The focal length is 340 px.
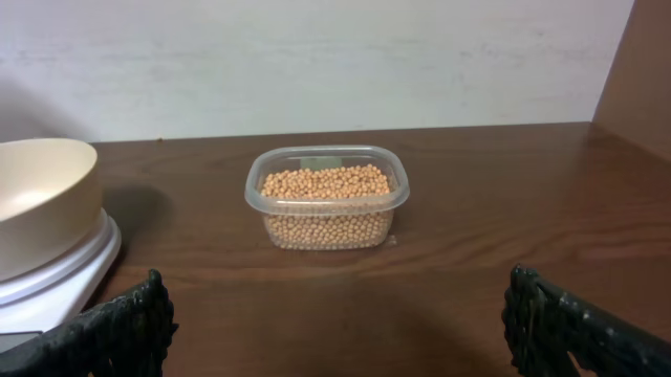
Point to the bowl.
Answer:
(37,199)

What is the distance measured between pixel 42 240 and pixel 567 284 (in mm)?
443

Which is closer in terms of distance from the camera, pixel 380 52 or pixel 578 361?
pixel 578 361

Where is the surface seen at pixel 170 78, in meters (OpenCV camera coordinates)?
(-0.260, -0.174, 0.542)

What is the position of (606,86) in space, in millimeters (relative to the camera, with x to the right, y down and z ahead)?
(496, -181, 609)

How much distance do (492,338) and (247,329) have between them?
19.1 cm

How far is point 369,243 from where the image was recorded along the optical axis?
0.340 m

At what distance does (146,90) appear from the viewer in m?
0.548

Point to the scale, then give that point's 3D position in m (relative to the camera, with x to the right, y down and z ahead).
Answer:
(58,278), at (-0.228, 0.076, 0.280)

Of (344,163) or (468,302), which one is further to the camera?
(344,163)

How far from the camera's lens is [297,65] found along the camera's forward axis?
551mm

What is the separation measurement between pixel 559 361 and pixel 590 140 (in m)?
0.639

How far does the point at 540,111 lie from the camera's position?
24.75 inches

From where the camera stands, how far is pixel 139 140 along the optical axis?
1.935ft

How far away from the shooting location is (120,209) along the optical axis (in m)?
0.417

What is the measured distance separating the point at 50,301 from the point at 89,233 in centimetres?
6.1

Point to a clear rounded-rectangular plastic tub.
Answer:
(326,199)

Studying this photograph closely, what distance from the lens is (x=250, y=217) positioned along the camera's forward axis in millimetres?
399

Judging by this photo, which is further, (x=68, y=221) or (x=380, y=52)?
(x=380, y=52)

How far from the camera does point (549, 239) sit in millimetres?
360
